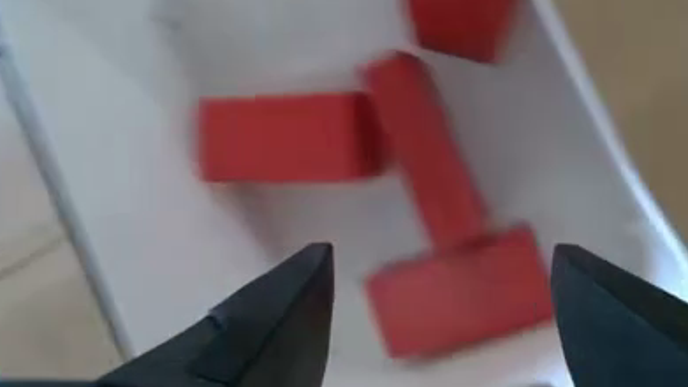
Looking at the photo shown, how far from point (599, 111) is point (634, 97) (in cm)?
1.2

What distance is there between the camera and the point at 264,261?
22.2cm

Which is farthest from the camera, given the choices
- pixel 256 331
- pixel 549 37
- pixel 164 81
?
pixel 164 81

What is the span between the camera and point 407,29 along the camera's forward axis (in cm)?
20.3

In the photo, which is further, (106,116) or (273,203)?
(273,203)

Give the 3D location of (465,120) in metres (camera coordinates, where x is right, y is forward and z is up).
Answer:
(0.043, 0.197, 0.026)

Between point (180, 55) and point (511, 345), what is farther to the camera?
point (180, 55)

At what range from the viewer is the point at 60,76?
183 millimetres

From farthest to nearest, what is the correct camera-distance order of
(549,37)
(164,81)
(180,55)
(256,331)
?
(180,55) → (164,81) → (549,37) → (256,331)

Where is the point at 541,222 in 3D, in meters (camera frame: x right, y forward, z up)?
(0.068, 0.190, -0.010)

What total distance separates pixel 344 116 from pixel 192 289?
0.07 metres

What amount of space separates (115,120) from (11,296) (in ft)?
0.57

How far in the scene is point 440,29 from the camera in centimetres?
17.9

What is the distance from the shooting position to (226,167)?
20.4 cm

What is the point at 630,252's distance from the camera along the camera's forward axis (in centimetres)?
17.9

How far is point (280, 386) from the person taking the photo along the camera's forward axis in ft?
0.24

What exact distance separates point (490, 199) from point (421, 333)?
0.171 ft

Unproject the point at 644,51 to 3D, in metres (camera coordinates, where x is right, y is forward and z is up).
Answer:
(0.095, 0.171, 0.045)

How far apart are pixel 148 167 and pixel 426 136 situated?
0.09 meters

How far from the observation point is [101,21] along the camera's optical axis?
0.20 m

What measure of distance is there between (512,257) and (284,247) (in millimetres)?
93

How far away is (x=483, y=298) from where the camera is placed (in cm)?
18.6

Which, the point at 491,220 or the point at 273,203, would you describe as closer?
the point at 491,220
